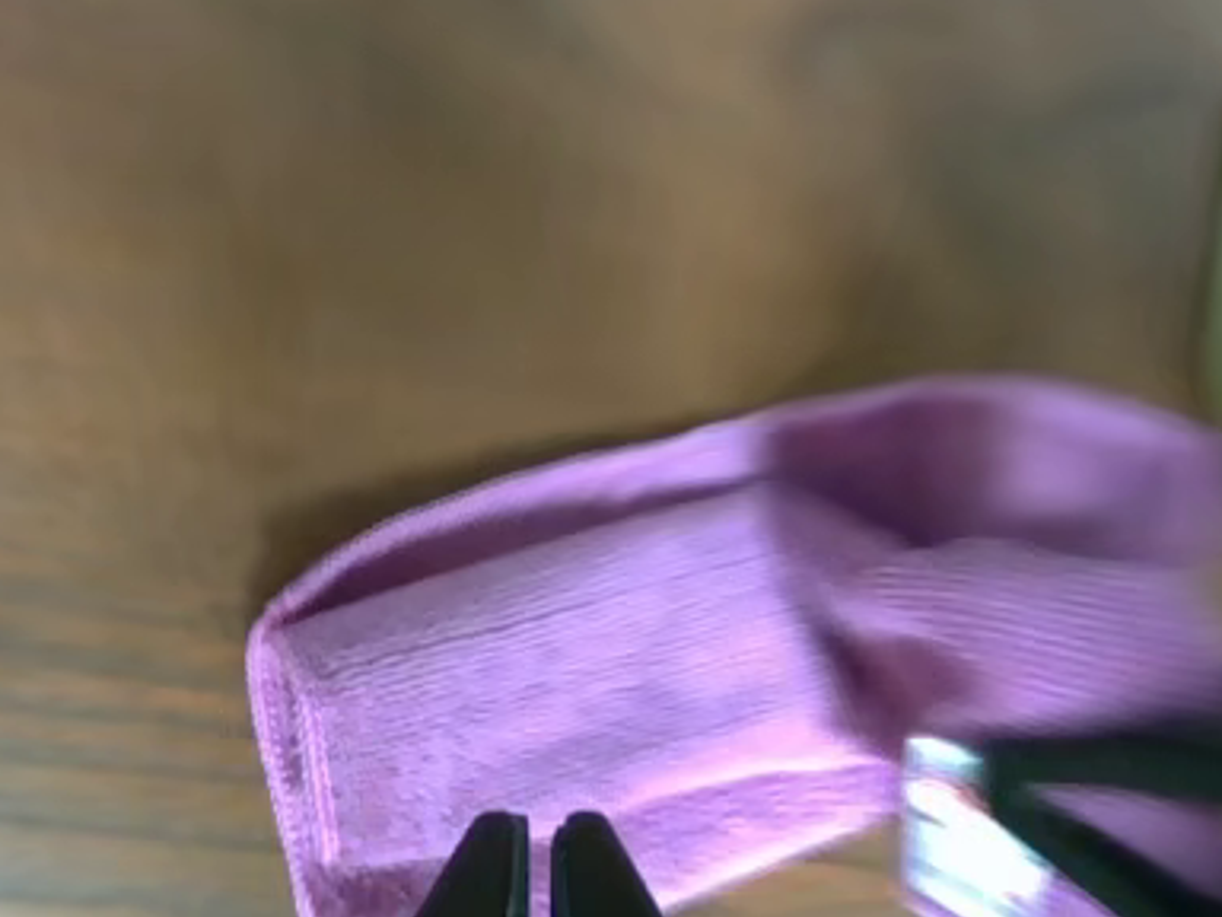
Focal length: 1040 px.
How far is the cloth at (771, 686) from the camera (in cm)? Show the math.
Actual size ~ 11.4 cm
Edges: (690, 435), (822, 844)
Size in pixels = sqrt((822 - 690)**2 + (844 - 435)**2) = 430 px
Distance from the camera = focal length * actual size / size in pixels = 1040 * 11.4 / 430 = 27.6 cm
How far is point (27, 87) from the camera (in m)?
0.227
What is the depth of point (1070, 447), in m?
0.194
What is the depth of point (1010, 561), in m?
0.188
